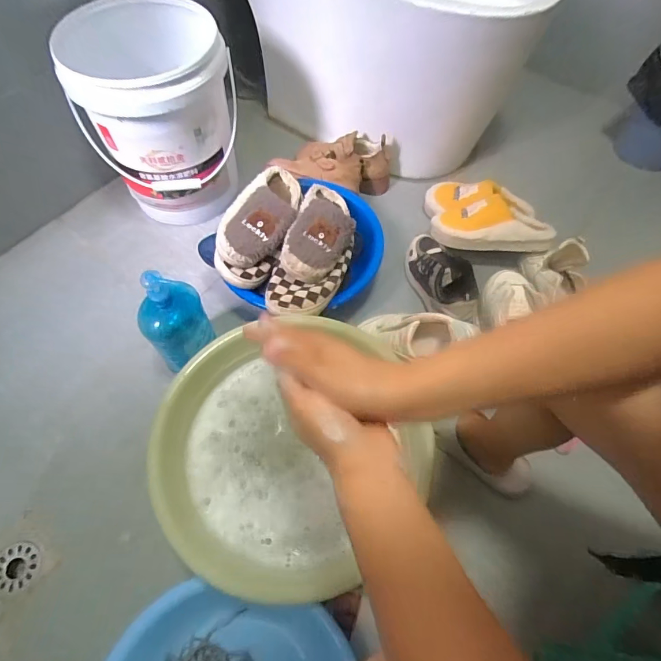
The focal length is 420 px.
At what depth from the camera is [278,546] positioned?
59.8 centimetres

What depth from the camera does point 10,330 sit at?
846 mm

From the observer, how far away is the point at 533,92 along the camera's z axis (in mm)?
1103

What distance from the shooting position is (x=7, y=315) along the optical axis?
85.6 cm

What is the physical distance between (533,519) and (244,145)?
1038 millimetres

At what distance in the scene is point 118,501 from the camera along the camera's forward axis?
706 millimetres

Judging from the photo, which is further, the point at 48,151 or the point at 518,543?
the point at 48,151

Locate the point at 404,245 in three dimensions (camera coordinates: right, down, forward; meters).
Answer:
(0.171, -0.198, 0.979)

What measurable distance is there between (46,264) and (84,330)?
0.586ft

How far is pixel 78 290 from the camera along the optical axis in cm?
89.5

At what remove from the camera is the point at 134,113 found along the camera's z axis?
0.731 m

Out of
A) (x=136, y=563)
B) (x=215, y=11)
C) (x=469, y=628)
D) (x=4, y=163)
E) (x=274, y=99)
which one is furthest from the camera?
(x=215, y=11)

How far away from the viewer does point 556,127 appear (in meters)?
1.122

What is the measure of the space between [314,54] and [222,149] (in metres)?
0.294

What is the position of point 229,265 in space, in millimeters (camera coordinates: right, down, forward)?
(-186, -118, 765)

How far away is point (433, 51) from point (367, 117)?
0.249 metres

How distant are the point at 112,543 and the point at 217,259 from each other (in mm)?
511

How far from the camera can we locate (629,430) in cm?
34.9

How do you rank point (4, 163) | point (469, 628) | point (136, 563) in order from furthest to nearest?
point (4, 163) > point (136, 563) > point (469, 628)

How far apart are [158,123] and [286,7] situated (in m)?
0.349

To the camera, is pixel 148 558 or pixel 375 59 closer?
pixel 148 558

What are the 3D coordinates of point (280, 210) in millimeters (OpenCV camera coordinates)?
(-91, -218, 764)

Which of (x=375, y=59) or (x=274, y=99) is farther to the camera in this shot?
(x=274, y=99)
